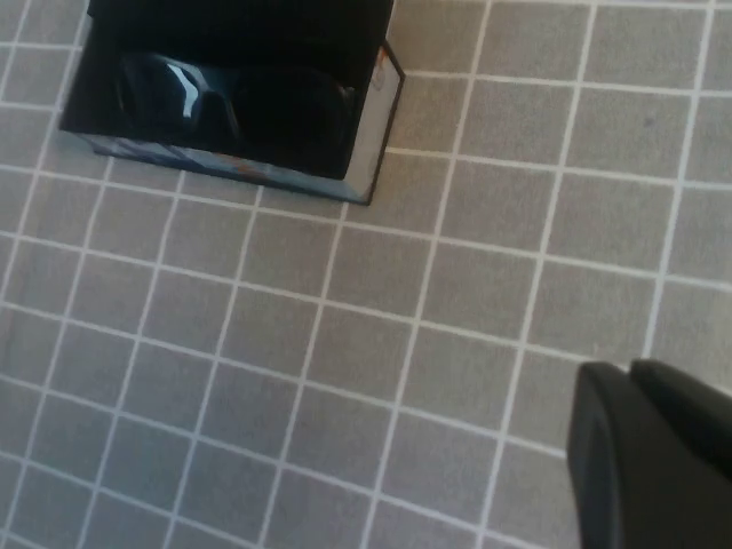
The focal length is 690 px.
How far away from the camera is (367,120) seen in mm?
316

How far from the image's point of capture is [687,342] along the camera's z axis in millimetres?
283

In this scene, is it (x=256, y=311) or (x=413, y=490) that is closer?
(x=413, y=490)

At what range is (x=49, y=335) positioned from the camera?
379mm

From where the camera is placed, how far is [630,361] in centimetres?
28.6

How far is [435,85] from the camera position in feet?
1.11

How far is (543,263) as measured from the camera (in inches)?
12.09

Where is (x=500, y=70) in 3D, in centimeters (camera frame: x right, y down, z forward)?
(6.9, -10.1, 33.1)

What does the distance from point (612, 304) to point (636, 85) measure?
100mm

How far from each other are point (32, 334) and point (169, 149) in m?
0.13

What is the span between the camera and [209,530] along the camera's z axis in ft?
1.09

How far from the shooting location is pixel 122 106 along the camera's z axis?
0.36 metres

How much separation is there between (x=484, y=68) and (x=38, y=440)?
0.983 ft

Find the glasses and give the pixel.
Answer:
(229, 97)

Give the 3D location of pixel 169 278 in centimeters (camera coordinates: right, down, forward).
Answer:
(-9.8, -0.2, 36.3)

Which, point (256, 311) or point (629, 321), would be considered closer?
point (629, 321)

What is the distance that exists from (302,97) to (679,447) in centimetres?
28.2

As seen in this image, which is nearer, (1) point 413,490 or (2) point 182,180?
(1) point 413,490

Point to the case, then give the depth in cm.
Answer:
(375,137), 32.9 cm
